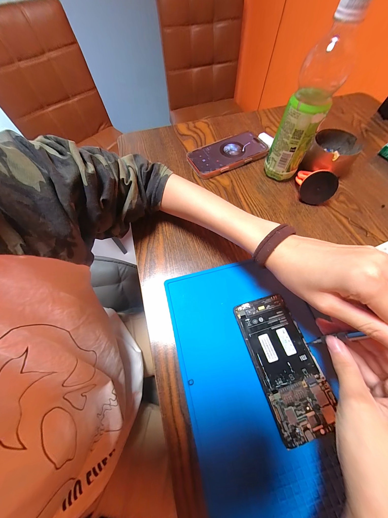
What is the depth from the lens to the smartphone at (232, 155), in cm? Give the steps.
Edge pixels: (192, 168), (263, 142)
Actual span across the line of sight ≈ 16.2 cm
Span in the image = sqrt((263 - 192)^2 + (168 - 142)^2) = 76 px
Focal length ≈ 180 px
Distance from the camera = focal length * actual span / span in the image = 180 * 16.2 / 76 = 38.4 cm
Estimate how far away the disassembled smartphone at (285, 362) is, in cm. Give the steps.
Edge pixels: (261, 298), (315, 439)
Actual span across the line of sight ≈ 18.2 cm
Span in the image = sqrt((315 - 261)^2 + (439 - 298)^2) = 151 px
Distance from the camera = focal length * actual span / span in the image = 180 * 18.2 / 151 = 21.7 cm
